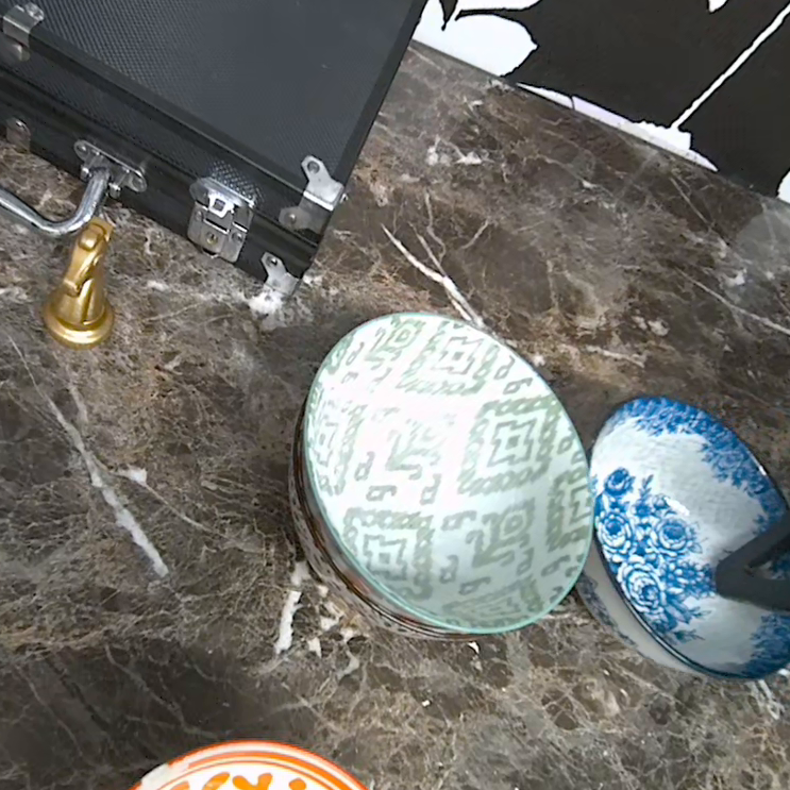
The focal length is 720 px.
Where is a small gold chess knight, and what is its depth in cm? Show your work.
Location: (73, 314)
Opposite edges: (78, 236), (78, 347)
Apparent span = 347 - 236 = 111 px
True span ≈ 4.6 cm
Depth = focal length · true span / apparent span = 720 · 4.6 / 111 = 29.8 cm
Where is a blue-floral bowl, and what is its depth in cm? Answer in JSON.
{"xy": [690, 496], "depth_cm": 33.7}
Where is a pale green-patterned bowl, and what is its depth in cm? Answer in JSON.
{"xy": [449, 514], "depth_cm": 30.4}
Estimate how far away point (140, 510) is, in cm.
29.2
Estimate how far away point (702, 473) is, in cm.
33.2
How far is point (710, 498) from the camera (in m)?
0.333
